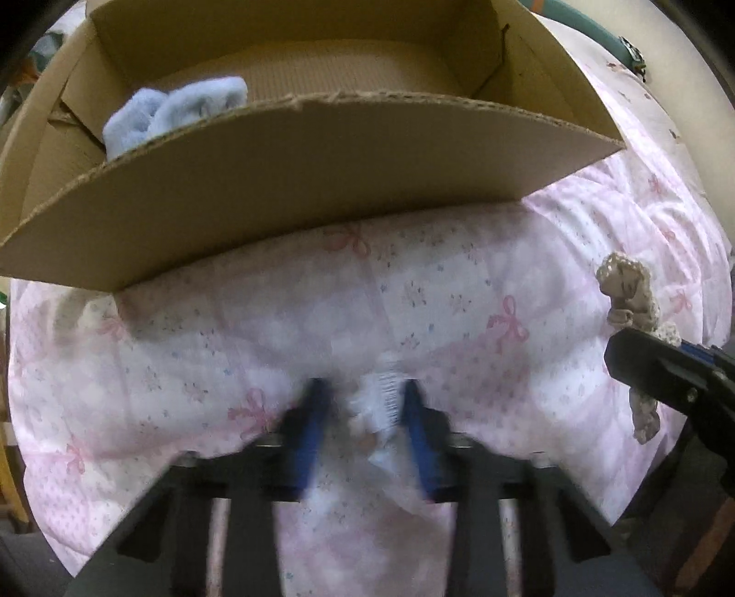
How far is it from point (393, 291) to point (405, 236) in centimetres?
2.8

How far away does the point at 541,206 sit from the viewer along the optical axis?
6.12 inches

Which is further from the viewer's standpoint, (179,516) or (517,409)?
(517,409)

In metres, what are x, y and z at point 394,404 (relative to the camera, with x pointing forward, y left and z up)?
(0.110, -0.012, -0.037)

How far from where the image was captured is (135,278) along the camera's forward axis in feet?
0.337

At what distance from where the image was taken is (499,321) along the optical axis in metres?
0.124

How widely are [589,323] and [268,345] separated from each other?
0.172m

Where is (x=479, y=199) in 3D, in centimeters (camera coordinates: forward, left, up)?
(13.9, -6.4, 6.2)

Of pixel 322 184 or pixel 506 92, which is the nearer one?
pixel 322 184

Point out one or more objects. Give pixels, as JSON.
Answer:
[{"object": "clear packet", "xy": [384, 413]}]

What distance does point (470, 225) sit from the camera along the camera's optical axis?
133 mm

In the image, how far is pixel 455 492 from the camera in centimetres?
6.6

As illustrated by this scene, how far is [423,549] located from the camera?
3.27 inches

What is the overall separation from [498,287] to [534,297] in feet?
0.075

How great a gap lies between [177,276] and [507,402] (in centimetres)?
16.6

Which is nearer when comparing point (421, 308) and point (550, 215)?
point (421, 308)

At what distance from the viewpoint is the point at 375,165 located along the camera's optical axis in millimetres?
80

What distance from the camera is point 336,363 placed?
0.114 m
